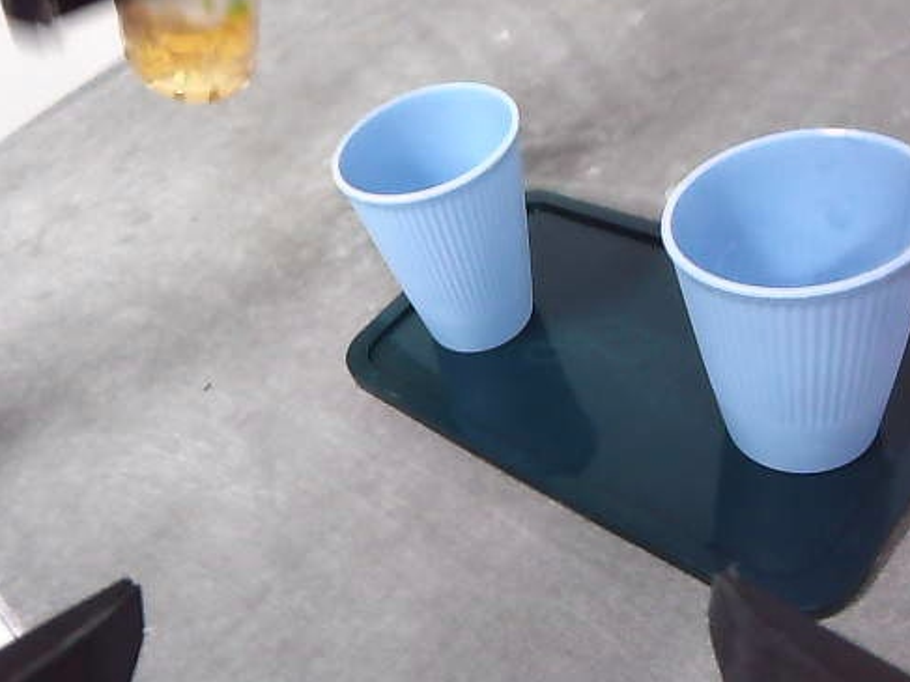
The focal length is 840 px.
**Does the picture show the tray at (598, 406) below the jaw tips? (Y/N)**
N.

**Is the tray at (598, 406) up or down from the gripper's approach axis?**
Down.

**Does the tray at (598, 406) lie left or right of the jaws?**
Right.

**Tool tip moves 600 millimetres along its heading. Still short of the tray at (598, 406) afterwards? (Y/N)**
N.

